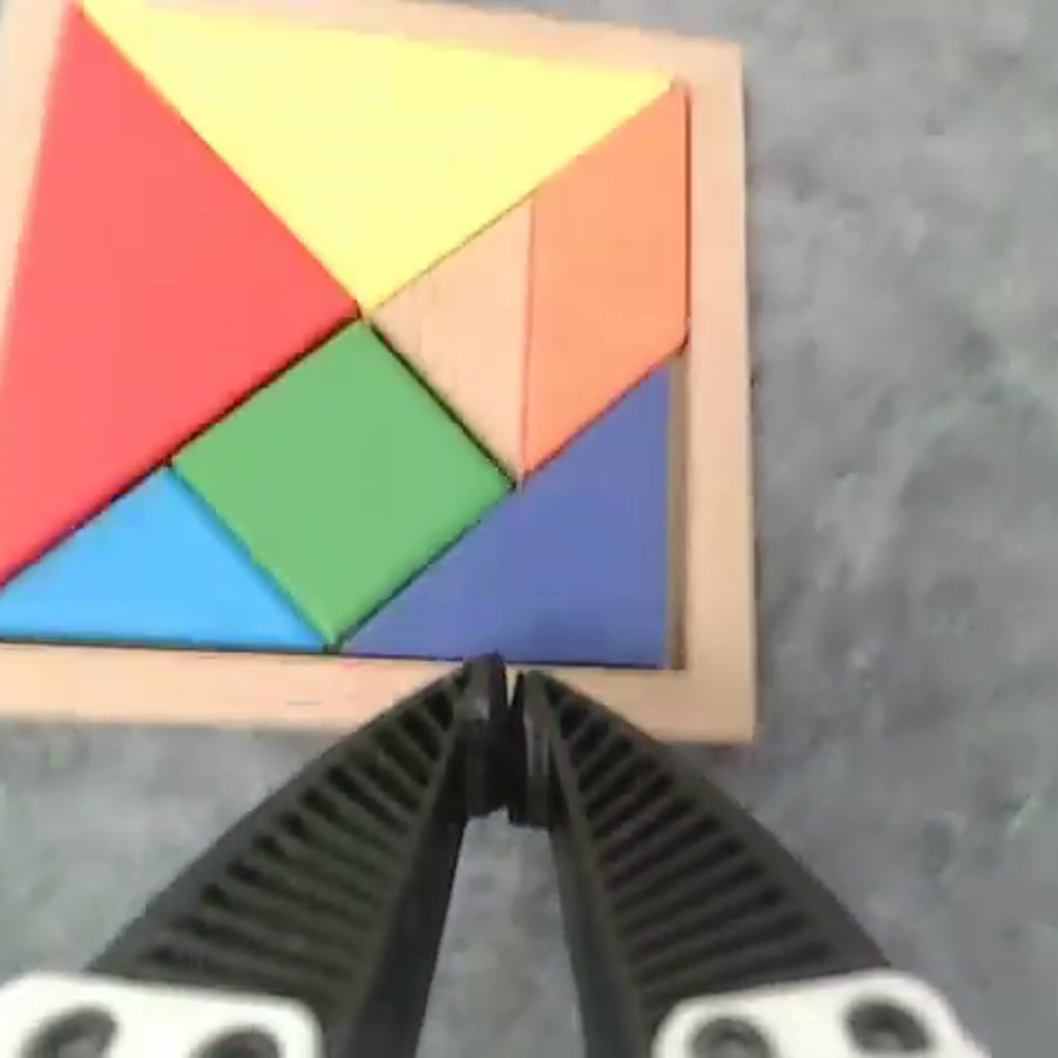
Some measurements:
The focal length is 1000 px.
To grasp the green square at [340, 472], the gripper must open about 35 mm.
